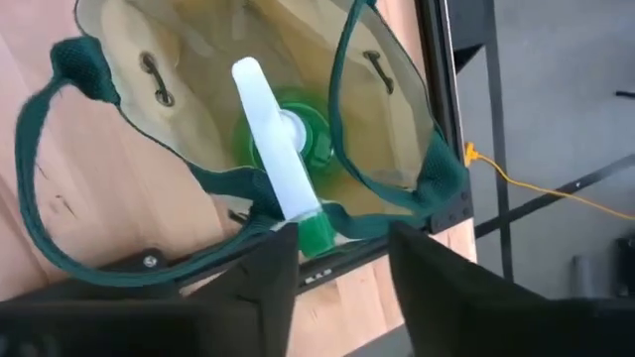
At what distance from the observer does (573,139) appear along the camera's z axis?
1726 mm

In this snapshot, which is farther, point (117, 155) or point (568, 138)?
point (568, 138)

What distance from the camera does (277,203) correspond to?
0.17m

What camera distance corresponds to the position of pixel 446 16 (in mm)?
327

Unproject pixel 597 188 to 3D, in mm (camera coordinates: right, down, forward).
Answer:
(1670, 47, 1876)

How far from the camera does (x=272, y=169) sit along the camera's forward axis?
0.432ft

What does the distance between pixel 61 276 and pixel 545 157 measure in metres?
2.01

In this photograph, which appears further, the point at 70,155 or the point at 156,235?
the point at 156,235

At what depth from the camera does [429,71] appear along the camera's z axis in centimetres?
34.4

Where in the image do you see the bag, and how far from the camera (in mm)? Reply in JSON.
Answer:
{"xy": [398, 178], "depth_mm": 193}

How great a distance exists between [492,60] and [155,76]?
1.62 m

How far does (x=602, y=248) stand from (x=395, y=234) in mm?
2644

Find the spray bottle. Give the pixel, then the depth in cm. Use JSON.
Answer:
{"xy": [283, 163], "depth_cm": 13.2}

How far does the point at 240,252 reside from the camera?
289mm

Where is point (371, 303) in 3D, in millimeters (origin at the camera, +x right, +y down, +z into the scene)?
(66, 143, 371)

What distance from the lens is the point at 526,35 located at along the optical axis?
147.5 cm

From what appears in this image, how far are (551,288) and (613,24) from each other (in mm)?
1484

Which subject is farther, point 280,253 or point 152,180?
point 152,180

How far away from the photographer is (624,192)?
6.458 feet
